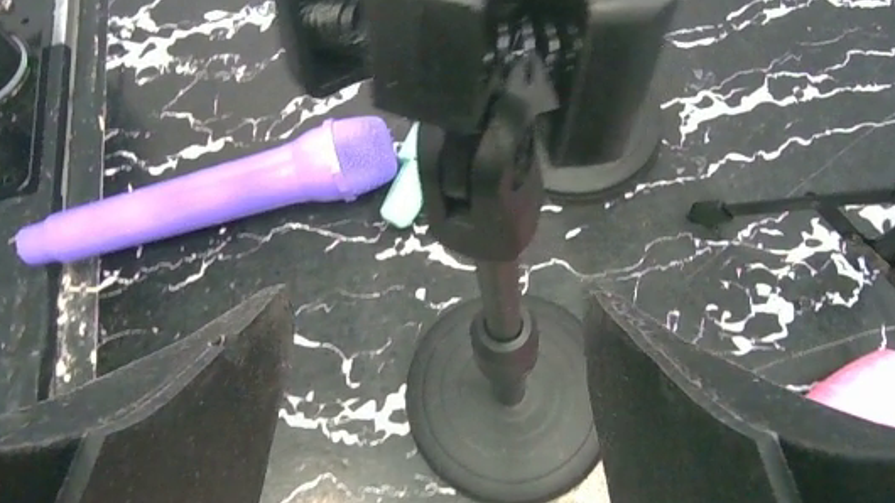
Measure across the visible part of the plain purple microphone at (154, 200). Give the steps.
True size ≈ 23.2 cm
Edge pixels: (21, 229), (394, 148)
Size in pixels = √((394 − 21)² + (229 − 148)²) = 382 px
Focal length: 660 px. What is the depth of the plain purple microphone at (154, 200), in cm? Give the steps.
Distance from the camera = focal length × true size ÷ size in pixels = 660 × 23.2 ÷ 382 = 40.1 cm
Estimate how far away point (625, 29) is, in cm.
6.7
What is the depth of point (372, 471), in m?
0.344
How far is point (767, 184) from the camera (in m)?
0.387
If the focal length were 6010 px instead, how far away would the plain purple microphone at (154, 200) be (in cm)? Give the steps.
Distance from the camera = focal length × true size ÷ size in pixels = 6010 × 23.2 ÷ 382 = 365.0 cm
